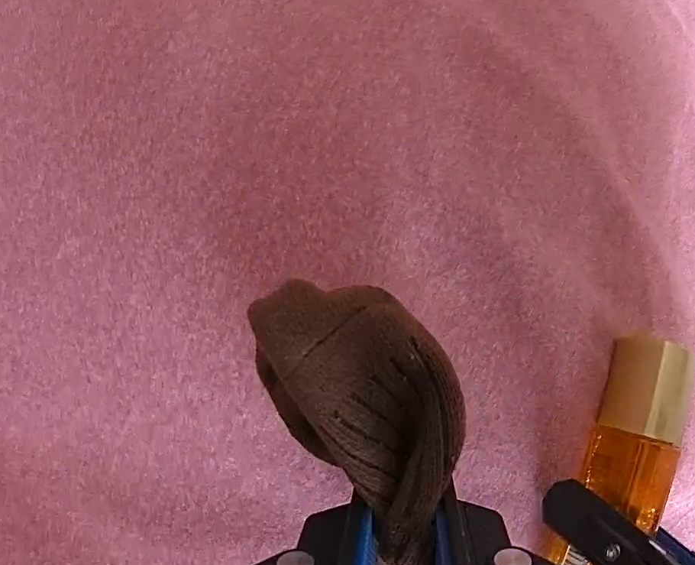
* **est. distance the bottle at <637, 449> to the brown knitted sock at <370, 397>:** 120 mm.
* **the brown knitted sock at <370, 397> observed depth:** 93 mm.
* **camera proximity the point at <646, 142> vs the bottle at <637, 449>:** The bottle at <637, 449>.
* **the point at <202, 379> distance to camera:** 132 mm.
* **camera range to the point at <43, 201>:** 125 mm.
* **depth order the point at <564, 289> vs the point at <361, 320> - farther:** The point at <564, 289>.
